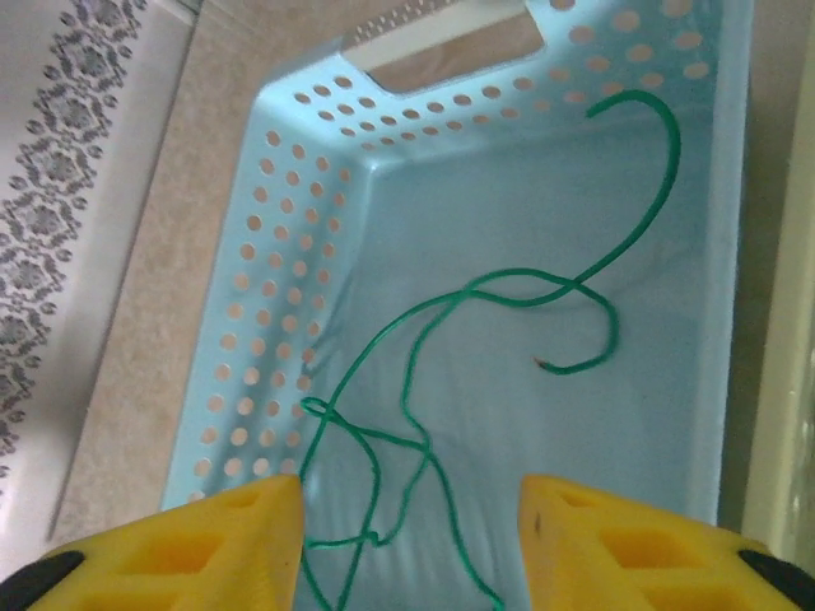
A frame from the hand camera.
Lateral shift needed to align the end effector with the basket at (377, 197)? 1.7 cm left.
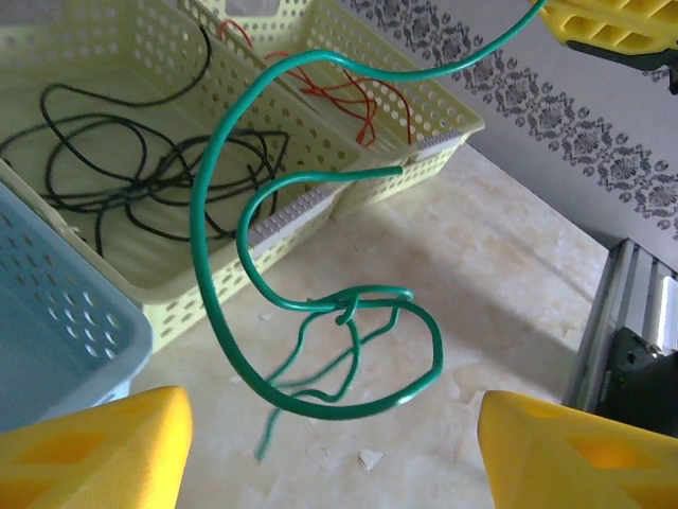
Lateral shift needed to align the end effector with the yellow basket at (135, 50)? 19.5 cm left.
